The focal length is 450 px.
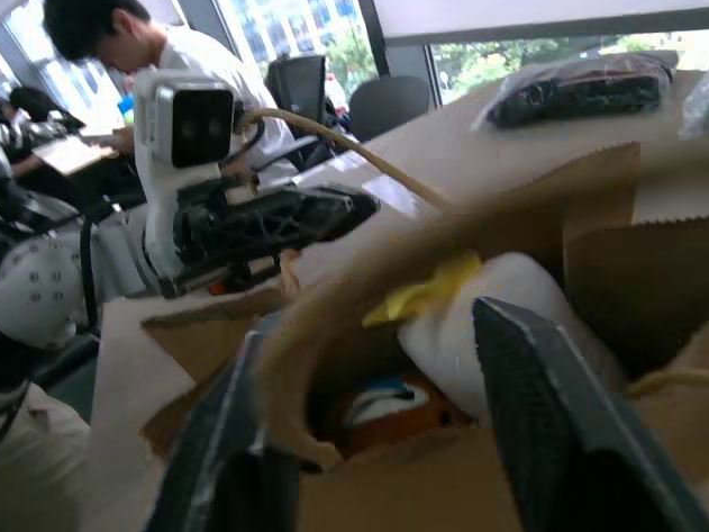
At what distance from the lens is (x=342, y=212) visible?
243 millimetres

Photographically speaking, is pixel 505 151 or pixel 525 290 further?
pixel 505 151

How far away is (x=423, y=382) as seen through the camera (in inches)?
9.69

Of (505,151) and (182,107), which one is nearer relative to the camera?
(182,107)

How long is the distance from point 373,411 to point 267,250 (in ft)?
0.34

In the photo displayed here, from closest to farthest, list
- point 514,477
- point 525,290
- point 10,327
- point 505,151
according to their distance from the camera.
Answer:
1. point 514,477
2. point 525,290
3. point 10,327
4. point 505,151

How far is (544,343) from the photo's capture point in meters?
0.07

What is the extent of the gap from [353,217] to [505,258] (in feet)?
0.28

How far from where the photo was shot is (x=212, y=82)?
25.0 centimetres

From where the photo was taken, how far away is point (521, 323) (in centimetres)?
7.9

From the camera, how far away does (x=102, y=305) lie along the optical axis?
299mm

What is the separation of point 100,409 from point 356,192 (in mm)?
300

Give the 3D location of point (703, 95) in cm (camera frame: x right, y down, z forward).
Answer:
(34.2, -16.7, 43.5)

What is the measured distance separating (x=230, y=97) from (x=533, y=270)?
7.48 inches

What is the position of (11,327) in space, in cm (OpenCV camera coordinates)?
(-22.2, 4.0, 28.0)

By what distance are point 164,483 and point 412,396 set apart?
19.5 centimetres

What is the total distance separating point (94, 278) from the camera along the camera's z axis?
287 millimetres

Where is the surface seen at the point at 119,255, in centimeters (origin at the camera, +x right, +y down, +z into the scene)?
(-15.3, -0.7, 28.6)

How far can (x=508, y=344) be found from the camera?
0.266ft

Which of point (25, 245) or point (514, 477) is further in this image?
point (25, 245)

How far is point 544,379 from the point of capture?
0.222 feet

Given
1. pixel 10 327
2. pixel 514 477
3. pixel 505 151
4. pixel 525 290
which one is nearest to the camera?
pixel 514 477

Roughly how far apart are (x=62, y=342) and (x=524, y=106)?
0.56 m
